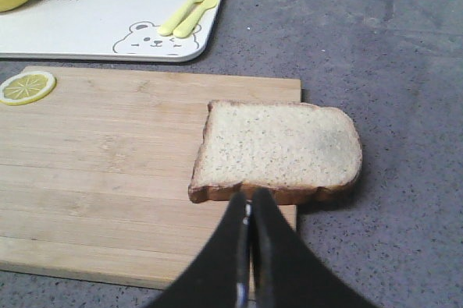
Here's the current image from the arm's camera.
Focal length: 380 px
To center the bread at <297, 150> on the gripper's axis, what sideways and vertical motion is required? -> 3.8 centimeters to the right, 7.0 centimeters down.
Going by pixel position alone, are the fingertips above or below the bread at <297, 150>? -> Below.
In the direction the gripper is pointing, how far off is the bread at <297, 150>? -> About 19.3 centimeters.
